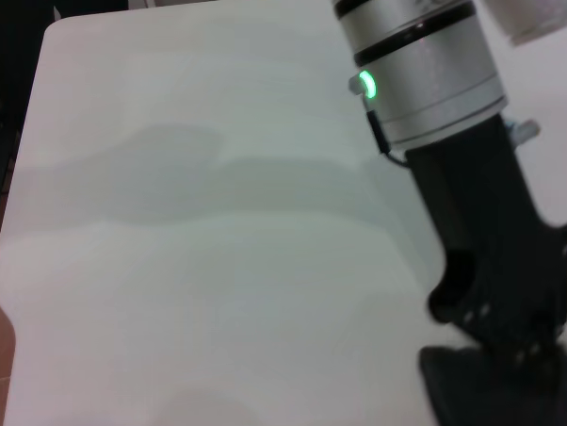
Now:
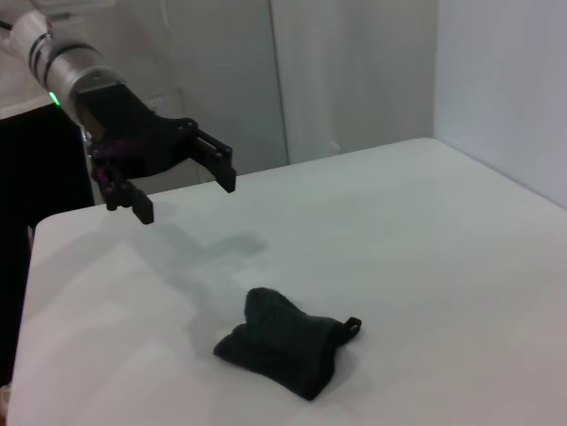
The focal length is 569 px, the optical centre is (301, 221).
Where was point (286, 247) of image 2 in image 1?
[327, 105]
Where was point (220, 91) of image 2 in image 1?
out of view
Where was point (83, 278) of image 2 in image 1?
[89, 109]
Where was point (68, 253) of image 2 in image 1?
[75, 73]
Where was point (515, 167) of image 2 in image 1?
out of view
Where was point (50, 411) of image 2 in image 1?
[37, 273]
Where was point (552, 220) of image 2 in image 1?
out of view
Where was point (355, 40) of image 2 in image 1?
out of view
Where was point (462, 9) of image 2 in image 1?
out of view
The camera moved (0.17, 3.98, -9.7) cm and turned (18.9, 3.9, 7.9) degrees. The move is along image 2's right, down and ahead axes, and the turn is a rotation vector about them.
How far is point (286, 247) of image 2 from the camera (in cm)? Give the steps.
Same point in image 1: (327, 105)
Lens distortion: small
With the camera's turn undone = (327, 105) rotated by (-18.9, -3.9, -7.9) degrees = (285, 294)
Disparity in y = 294 - 247 = 47 px
Pixels from centre = 294 - 221 = 73 px
Depth = (focal length · move down - pixels from centre · move ahead) / disparity = (569 · 3.98 - 73 · (-9.7)) / 47 = (2264.62 - (-708.1)) / 47 = 2972.72 / 47 = 63.2 cm
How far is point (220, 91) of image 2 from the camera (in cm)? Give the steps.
Same point in image 1: out of view, so can't triangulate
Depth by eye ≈ 176.8 cm
